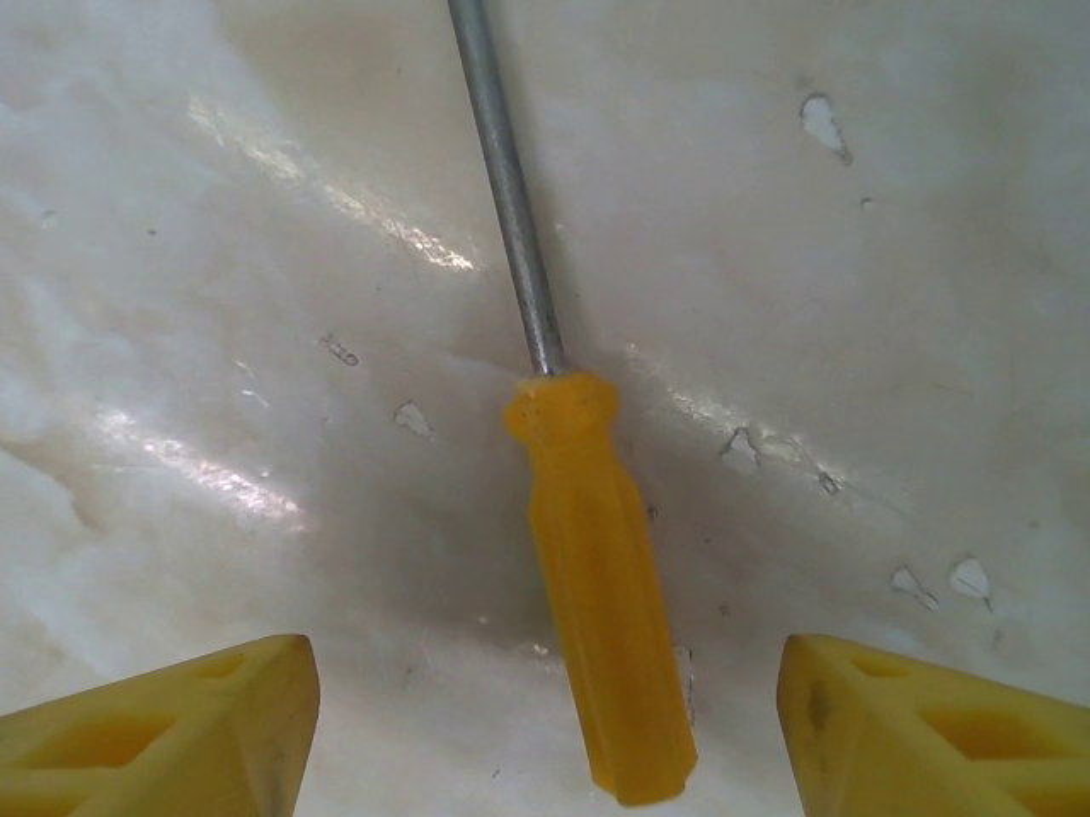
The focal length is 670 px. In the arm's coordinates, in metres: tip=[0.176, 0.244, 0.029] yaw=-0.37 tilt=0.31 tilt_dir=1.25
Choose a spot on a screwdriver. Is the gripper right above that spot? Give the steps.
Screwdriver: pixel (588, 518)
Going straight down, the gripper lands at: (550, 634)
Error right in the picture ≈ 0.007 m
Error up in the picture ≈ 0.019 m
Picture right, in the arm's axes = (cos(yaw), sin(yaw)) = (cos(-0.37), sin(-0.37)) = (0.932, -0.362)
Picture up, in the arm's axes = (-sin(yaw), cos(yaw)) = (0.362, 0.932)
Move = error right * picture right + error up * picture up = 0.007 * (0.932, -0.362) + 0.019 * (0.362, 0.932) = (0.013, 0.015) m
Goal = tip + move = (0.176, 0.244) + (0.013, 0.015) = (0.189, 0.259) m
Length of the move = sqrt(0.013^2 + 0.015^2) = 0.01985 m
Lined up (within 0.02 m)? 0.01985 < 0.02, so yes
